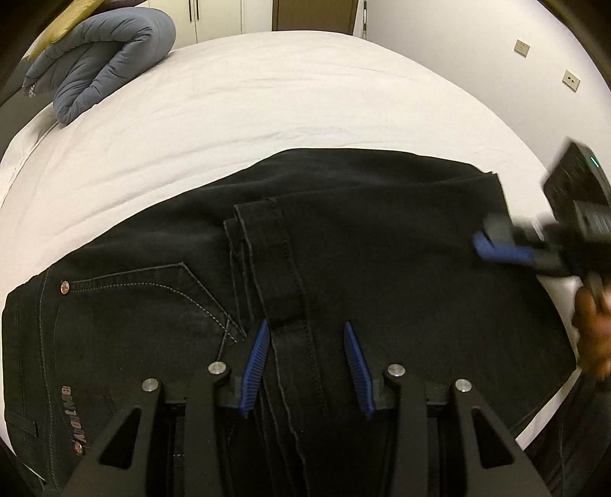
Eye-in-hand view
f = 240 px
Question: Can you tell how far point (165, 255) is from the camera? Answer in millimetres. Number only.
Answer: 139

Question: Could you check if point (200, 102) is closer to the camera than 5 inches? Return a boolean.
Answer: False

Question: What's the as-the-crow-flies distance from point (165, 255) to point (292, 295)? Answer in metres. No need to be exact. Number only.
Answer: 0.09

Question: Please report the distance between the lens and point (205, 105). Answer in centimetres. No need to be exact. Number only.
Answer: 29

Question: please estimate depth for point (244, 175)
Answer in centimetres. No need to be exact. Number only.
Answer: 18

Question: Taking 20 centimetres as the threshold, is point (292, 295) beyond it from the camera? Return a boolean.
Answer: False

